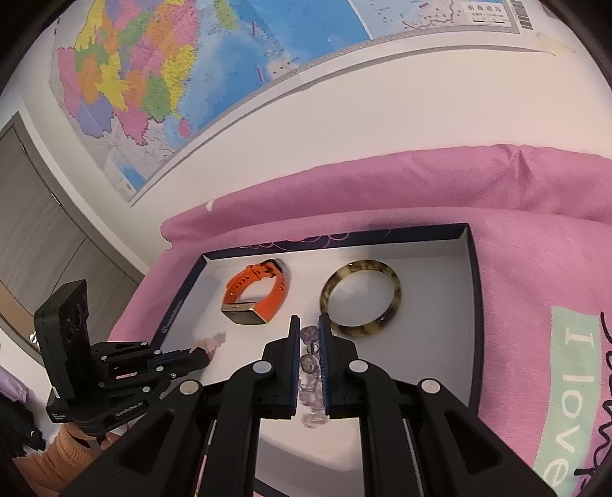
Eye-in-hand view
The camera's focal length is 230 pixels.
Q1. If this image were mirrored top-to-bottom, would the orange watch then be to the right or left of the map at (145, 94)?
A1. right

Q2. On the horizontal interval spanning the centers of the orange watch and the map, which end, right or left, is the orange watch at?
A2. right

